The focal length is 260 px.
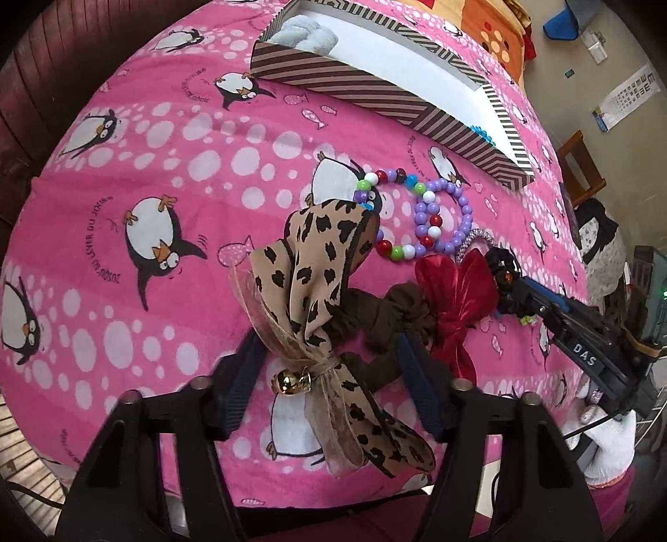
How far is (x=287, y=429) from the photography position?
0.112m

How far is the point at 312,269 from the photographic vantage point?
0.333 ft

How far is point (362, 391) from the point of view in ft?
0.343

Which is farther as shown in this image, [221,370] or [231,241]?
[231,241]

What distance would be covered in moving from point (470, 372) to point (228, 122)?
0.744 ft

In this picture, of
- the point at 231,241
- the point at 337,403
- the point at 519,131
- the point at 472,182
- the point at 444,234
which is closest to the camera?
the point at 337,403

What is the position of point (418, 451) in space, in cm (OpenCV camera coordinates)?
(4.1, 8.3, 9.3)

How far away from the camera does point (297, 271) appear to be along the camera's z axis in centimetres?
10.1

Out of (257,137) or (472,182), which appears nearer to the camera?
(257,137)

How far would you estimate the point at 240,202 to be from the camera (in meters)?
0.131

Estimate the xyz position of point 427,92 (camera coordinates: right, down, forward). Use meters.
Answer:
(0.116, -0.216, 0.235)

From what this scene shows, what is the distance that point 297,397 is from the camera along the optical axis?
11.9cm

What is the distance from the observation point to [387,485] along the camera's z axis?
0.394ft

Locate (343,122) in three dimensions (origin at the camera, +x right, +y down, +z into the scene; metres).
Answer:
(0.010, -0.116, 0.173)

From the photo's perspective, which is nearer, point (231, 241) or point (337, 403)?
point (337, 403)

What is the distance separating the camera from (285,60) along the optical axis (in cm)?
13.9

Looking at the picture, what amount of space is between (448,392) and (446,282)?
0.086 meters

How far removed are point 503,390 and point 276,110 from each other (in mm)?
292

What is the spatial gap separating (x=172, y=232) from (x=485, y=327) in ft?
0.739

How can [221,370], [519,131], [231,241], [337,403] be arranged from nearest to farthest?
1. [221,370]
2. [337,403]
3. [231,241]
4. [519,131]

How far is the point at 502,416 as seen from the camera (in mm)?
61

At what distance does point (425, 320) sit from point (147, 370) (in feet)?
0.498
